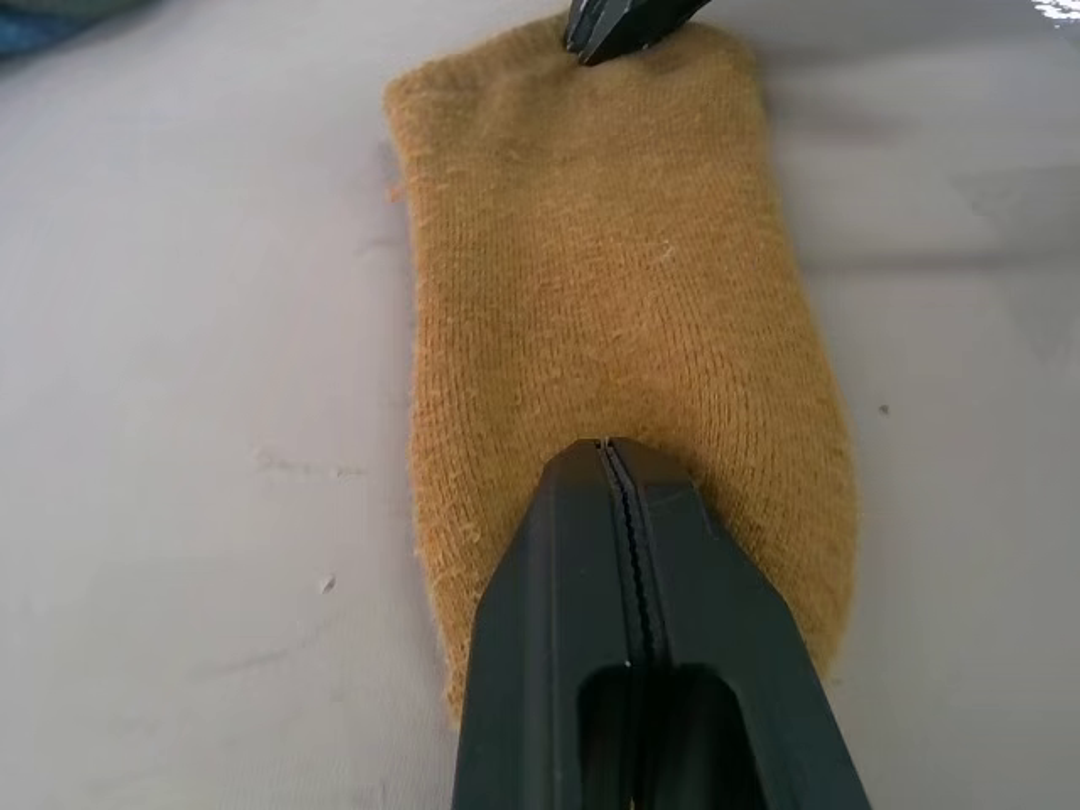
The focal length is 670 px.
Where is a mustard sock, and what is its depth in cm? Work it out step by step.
Pixel: (610, 282)
Edge pixels: (415, 377), (814, 329)
Span in pixels = √((814 − 415)² + (377 − 329)²) = 402 px
Actual span ≈ 6.4 cm
Distance from the camera = focal length × actual span ÷ span in pixels = 670 × 6.4 ÷ 402 = 10.7 cm
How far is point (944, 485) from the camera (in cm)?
9.2
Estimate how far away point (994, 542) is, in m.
0.087
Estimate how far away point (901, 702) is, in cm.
7.7
